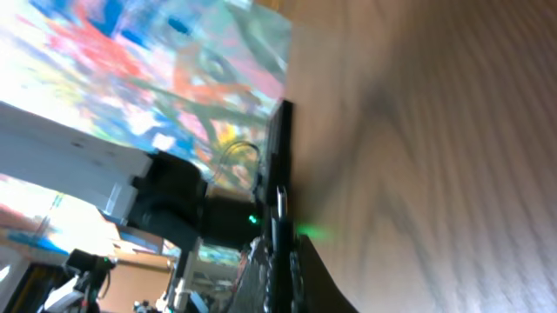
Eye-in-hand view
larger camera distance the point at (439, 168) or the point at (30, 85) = the point at (30, 85)
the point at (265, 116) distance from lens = 0.999 metres
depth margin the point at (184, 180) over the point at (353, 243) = 0.127 metres
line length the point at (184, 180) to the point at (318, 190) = 0.154 metres
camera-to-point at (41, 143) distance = 0.267 metres
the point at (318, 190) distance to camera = 0.270 metres
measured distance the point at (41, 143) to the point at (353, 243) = 0.295 metres
